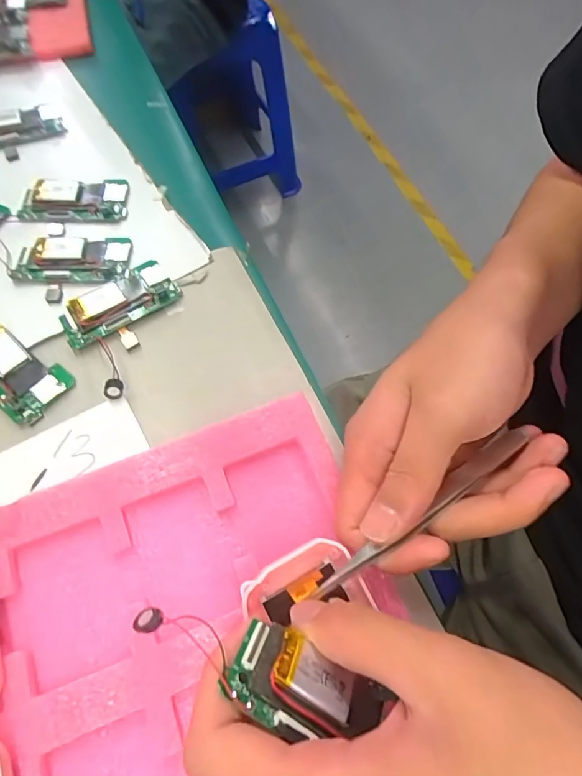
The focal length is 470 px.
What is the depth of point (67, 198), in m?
0.328
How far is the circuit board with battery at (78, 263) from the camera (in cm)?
30.8
